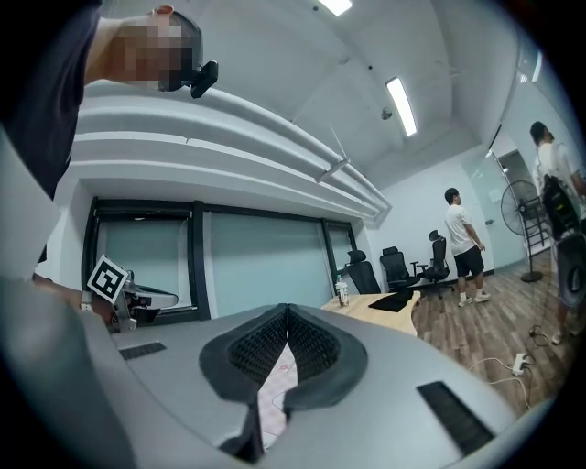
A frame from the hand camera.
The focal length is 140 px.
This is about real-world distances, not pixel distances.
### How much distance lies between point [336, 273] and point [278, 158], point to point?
approximately 64.7 inches

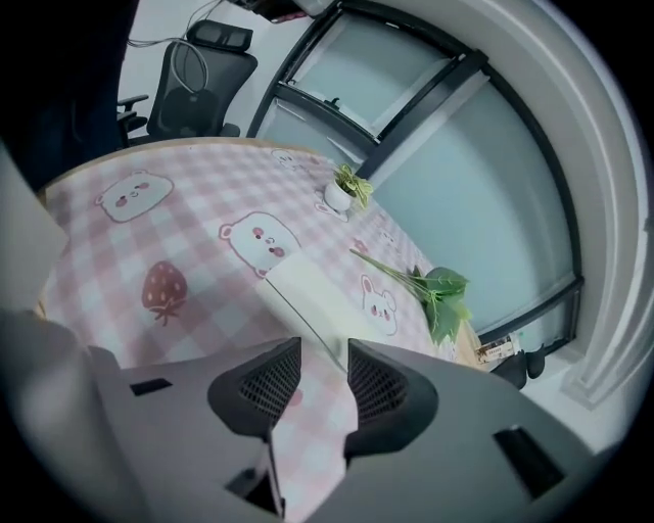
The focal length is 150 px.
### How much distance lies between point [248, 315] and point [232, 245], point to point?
approximately 2.9 inches

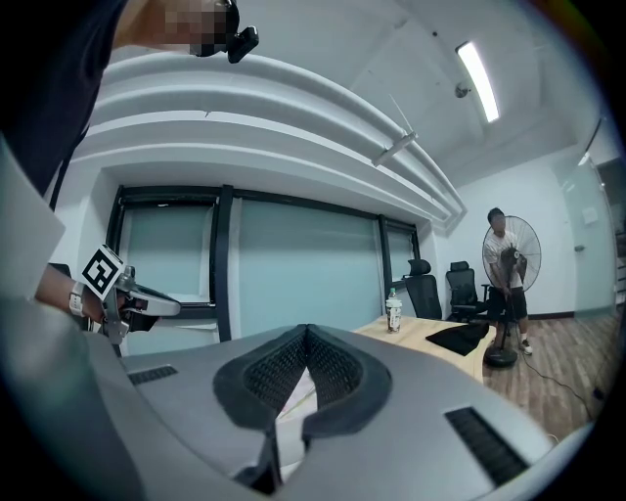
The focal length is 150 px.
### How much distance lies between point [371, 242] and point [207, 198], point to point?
approximately 65.3 inches

